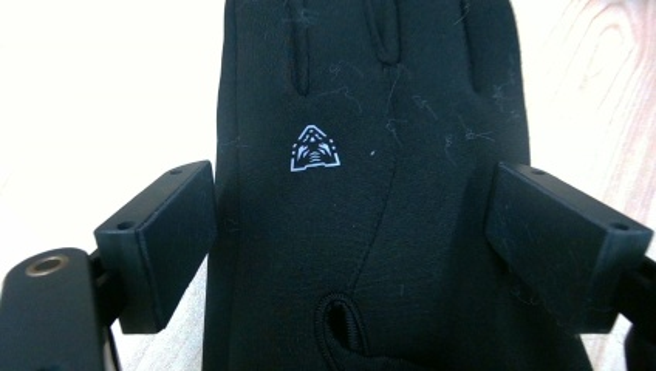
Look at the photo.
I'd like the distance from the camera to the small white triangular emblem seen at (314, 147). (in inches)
That's 4.2 inches.
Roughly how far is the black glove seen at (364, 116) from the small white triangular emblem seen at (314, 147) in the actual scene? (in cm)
My estimate is 2.0 centimetres.
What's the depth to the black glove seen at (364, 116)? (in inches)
Roughly 4.4 inches from the viewpoint.
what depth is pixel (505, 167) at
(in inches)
It's about 3.7 inches away.
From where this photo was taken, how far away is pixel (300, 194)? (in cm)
Close to 10.2 centimetres.
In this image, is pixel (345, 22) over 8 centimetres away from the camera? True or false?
True.
